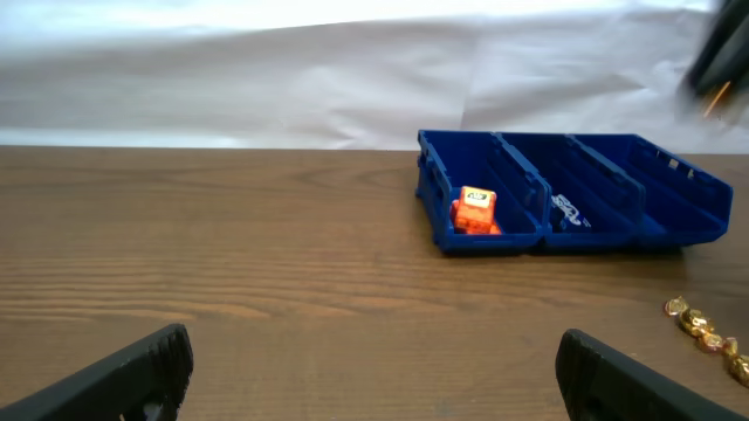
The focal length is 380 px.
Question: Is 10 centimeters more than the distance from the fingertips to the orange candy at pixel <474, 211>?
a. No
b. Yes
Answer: a

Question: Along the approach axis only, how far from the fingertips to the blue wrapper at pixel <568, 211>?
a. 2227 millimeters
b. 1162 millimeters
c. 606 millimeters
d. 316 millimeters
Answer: d

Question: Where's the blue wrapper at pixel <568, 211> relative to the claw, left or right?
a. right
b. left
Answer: a

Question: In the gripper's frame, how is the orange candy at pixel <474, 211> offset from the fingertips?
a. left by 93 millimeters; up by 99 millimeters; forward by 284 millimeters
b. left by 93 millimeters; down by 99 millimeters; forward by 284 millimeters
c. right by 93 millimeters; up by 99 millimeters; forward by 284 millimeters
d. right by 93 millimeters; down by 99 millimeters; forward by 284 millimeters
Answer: d

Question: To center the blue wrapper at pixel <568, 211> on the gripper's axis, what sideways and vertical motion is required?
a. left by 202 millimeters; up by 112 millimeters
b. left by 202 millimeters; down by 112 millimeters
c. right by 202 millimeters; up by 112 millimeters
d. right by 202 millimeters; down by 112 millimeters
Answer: d

